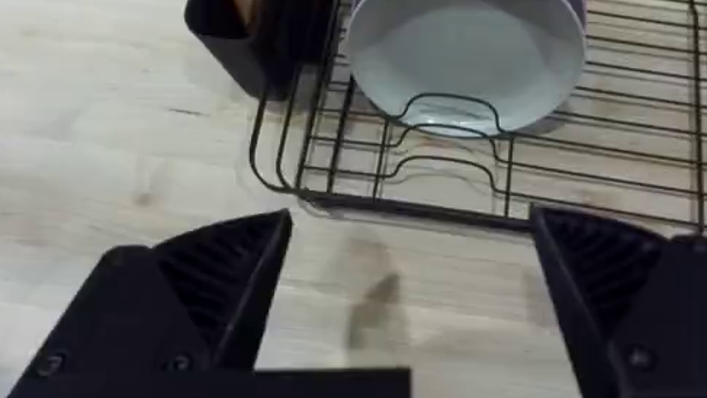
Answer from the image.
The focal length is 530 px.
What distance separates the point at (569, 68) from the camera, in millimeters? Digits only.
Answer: 374
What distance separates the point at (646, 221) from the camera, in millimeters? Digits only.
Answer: 422
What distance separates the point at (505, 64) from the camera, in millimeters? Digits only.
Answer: 394
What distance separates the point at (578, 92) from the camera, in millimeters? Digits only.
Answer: 459
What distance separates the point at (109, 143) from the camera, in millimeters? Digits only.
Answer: 481
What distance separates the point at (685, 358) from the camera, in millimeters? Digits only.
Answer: 110
